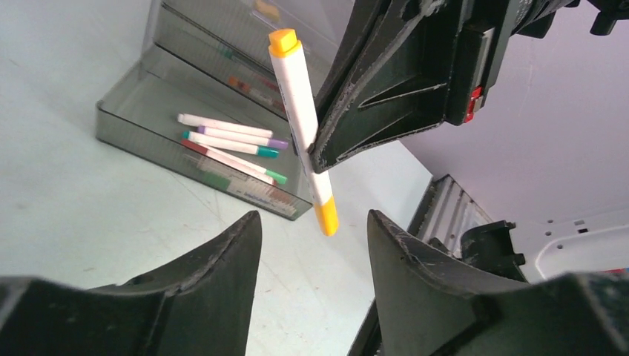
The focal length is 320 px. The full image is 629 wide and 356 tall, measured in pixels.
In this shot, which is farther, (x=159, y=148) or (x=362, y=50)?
(x=159, y=148)

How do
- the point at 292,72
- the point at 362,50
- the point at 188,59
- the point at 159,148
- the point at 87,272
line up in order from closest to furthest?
the point at 292,72 → the point at 362,50 → the point at 87,272 → the point at 159,148 → the point at 188,59

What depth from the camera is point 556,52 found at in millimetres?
520

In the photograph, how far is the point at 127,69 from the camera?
39.4 cm

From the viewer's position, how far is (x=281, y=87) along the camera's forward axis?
130mm

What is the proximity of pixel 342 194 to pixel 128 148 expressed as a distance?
0.944 ft

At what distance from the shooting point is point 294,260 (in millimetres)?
380

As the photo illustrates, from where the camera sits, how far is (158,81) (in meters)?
0.407

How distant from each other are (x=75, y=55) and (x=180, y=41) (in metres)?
0.128

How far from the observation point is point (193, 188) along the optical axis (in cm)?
35.8

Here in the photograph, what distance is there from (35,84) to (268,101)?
0.240m

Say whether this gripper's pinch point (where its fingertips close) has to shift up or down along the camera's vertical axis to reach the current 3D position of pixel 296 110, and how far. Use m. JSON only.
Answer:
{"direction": "up", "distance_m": 0.047}

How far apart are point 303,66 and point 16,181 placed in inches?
11.61

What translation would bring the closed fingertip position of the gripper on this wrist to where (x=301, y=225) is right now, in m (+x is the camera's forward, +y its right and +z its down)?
(0.265, -0.017, 0.042)

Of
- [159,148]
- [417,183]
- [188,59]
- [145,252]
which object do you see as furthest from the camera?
[417,183]

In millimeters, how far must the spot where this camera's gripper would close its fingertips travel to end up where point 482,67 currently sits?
109

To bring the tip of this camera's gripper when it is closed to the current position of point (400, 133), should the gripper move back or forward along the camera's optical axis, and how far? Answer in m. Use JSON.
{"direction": "forward", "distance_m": 0.021}

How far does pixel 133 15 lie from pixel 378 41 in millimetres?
455

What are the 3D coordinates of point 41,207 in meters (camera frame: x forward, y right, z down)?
(0.271, -0.236, 0.024)

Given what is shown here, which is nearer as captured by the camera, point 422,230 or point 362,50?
point 362,50

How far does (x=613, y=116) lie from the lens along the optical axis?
0.522 meters

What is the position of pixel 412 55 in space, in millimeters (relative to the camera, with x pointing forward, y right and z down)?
(155, 47, -60)

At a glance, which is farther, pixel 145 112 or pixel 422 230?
pixel 422 230

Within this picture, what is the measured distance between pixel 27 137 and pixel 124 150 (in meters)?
0.078

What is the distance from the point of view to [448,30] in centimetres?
14.4

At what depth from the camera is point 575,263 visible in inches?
12.81

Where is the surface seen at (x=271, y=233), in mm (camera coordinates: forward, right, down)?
(383, -53, 66)
